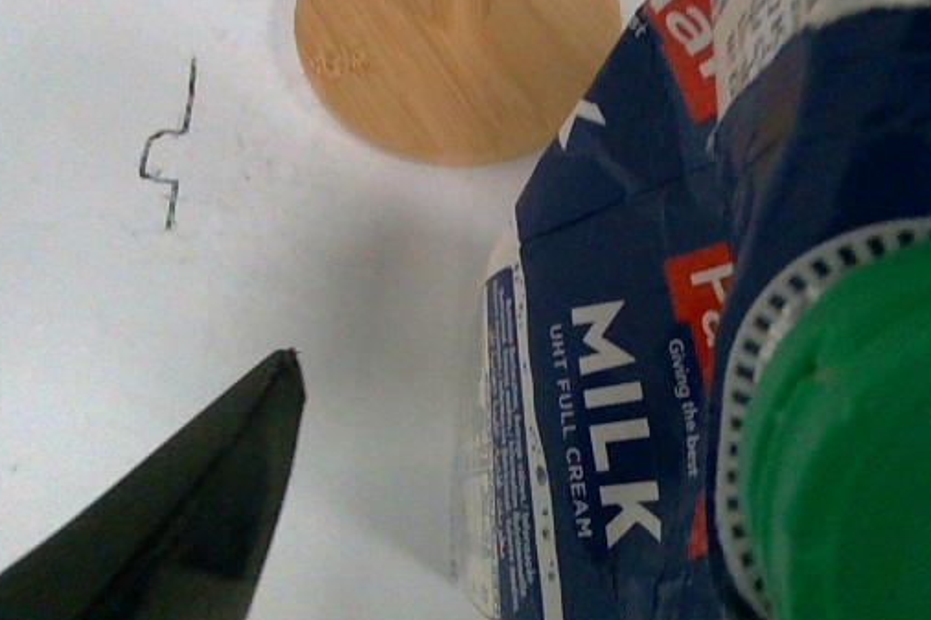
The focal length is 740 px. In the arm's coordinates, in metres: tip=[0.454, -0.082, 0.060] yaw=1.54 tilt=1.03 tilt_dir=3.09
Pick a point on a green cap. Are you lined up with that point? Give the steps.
Green cap: pixel (917, 449)
Going straight down, the gripper lands at: (542, 408)
Gap right in the image ~ 0.010 m
Gap up in the image ~ -0.024 m
Image right, in the arm's axes = (cos(yaw), sin(yaw)) = (cos(1.54), sin(1.54)) = (0.031, 1.000)
Image up, in the arm's axes = (-sin(yaw), cos(yaw)) = (-1.000, 0.031)
Move = gap right * image right + gap up * image up = 0.010 * (0.031, 1.000) + (-0.024) * (-1.000, 0.031) = (0.024, 0.009) m
Target = tip + move = (0.454, -0.082) + (0.024, 0.009) = (0.478, -0.073) m
Length of the move = sqrt(0.024**2 + 0.009**2) = 0.026 m
Lined up (within 0.02 m)? 0.026 >= 0.02, so no
